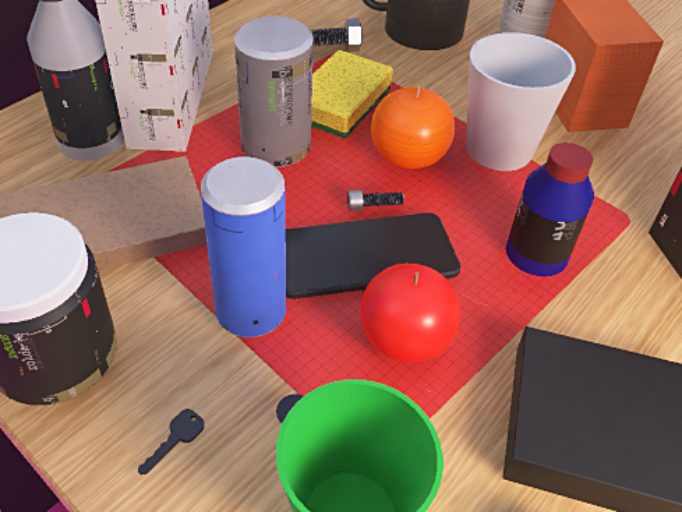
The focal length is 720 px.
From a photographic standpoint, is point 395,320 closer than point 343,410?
No

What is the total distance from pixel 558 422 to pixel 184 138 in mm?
399

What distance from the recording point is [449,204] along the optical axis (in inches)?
24.94

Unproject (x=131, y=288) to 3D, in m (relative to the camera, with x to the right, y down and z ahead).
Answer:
(-0.163, 0.025, 0.554)

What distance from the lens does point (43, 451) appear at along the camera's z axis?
462 millimetres

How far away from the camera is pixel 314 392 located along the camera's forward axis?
0.40 metres

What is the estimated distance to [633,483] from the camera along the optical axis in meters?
0.44

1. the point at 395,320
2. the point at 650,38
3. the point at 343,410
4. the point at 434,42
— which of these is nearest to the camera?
the point at 343,410

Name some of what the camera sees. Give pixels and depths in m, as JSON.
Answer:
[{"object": "phone", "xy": [363, 253], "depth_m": 0.579}, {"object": "can", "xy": [246, 244], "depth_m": 0.450}]

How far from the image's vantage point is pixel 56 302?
16.60 inches

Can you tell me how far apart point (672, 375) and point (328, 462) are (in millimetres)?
234

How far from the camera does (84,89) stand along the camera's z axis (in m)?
0.60

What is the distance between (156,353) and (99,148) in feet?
0.76

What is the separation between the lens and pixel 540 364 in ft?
1.62

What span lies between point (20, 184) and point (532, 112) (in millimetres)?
451

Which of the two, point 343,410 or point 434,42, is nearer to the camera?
point 343,410

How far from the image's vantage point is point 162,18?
560 millimetres

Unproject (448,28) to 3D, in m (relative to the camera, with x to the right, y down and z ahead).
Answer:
(0.118, -0.251, 0.785)
